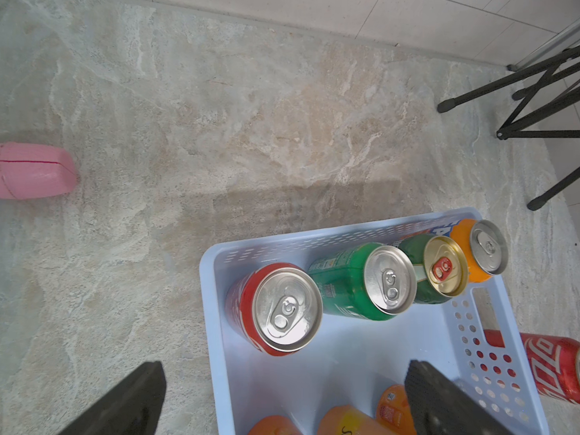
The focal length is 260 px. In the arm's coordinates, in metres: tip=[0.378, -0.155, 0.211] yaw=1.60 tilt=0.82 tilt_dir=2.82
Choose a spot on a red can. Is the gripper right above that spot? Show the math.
Red can: at (567, 365)
Where the gripper would land: (221, 328)
Offset right in the image ≈ 0.344 m
Offset up in the image ≈ -0.036 m
Image right, in the arm's axes = (cos(yaw), sin(yaw)) = (cos(1.60), sin(1.60)) = (-0.029, 1.000)
Image up, in the arm's axes = (-sin(yaw), cos(yaw)) = (-1.000, -0.029)
Move = offset right × image right + offset up × image up = 0.344 × (-0.029, 1.000) + (-0.036) × (-1.000, -0.029) = (0.026, 0.345) m
New position = tip + move = (0.378, -0.155) + (0.026, 0.345) = (0.404, 0.190) m
Length of the move = √(0.026² + 0.345²) = 0.346 m
Lined up (within 0.02 m)? 0.346 ≥ 0.02, so no
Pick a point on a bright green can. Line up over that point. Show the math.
Bright green can: at (364, 279)
Where the gripper would land: (221, 328)
Offset right in the image ≈ 0.095 m
Offset up in the image ≈ 0.040 m
Image right, in the arm's axes = (cos(yaw), sin(yaw)) = (cos(1.60), sin(1.60)) = (-0.029, 1.000)
Image up, in the arm's axes = (-sin(yaw), cos(yaw)) = (-1.000, -0.029)
Move = offset right × image right + offset up × image up = 0.095 × (-0.029, 1.000) + 0.040 × (-1.000, -0.029) = (-0.043, 0.094) m
New position = tip + move = (0.378, -0.155) + (-0.043, 0.094) = (0.335, -0.061) m
Length of the move = √((-0.043)² + 0.094²) = 0.103 m
Lined up already (within 0.02 m)? 0.103 ≥ 0.02, so no
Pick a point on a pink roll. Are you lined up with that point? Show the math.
Pink roll: at (19, 171)
Where the gripper would land: (221, 328)
Offset right in the image ≈ -0.171 m
Offset up in the image ≈ 0.119 m
Image right, in the arm's axes = (cos(yaw), sin(yaw)) = (cos(1.60), sin(1.60)) = (-0.029, 1.000)
Image up, in the arm's axes = (-sin(yaw), cos(yaw)) = (-1.000, -0.029)
Move = offset right × image right + offset up × image up = -0.171 × (-0.029, 1.000) + 0.119 × (-1.000, -0.029) = (-0.114, -0.174) m
New position = tip + move = (0.378, -0.155) + (-0.114, -0.174) = (0.264, -0.329) m
Length of the move = √((-0.114)² + (-0.174)²) = 0.208 m
Lined up (within 0.02 m)? 0.208 ≥ 0.02, so no
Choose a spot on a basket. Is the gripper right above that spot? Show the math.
Basket: at (358, 353)
Where the gripper would land: (221, 328)
Offset right in the image ≈ 0.160 m
Offset up in the image ≈ -0.031 m
Image right, in the arm's axes = (cos(yaw), sin(yaw)) = (cos(1.60), sin(1.60)) = (-0.029, 1.000)
Image up, in the arm's axes = (-sin(yaw), cos(yaw)) = (-1.000, -0.029)
Move = offset right × image right + offset up × image up = 0.160 × (-0.029, 1.000) + (-0.031) × (-1.000, -0.029) = (0.026, 0.161) m
New position = tip + move = (0.378, -0.155) + (0.026, 0.161) = (0.404, 0.006) m
Length of the move = √(0.026² + 0.161²) = 0.163 m
Lined up (within 0.02 m)? 0.163 ≥ 0.02, so no
